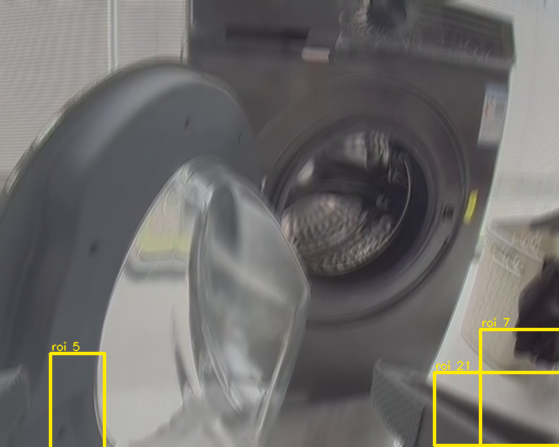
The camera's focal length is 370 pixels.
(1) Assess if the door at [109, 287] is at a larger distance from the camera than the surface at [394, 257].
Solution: no
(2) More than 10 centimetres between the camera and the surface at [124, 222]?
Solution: yes
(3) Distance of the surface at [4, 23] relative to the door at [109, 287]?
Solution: 115.2 centimetres
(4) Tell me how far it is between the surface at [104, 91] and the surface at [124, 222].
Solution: 8.1 centimetres
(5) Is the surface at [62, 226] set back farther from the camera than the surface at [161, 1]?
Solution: no
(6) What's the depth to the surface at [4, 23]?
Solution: 81.2 centimetres
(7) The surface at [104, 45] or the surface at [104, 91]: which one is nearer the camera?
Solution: the surface at [104, 91]
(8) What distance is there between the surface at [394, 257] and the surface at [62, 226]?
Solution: 65.4 centimetres
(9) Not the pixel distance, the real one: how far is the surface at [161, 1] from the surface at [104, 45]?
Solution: 22.4 centimetres
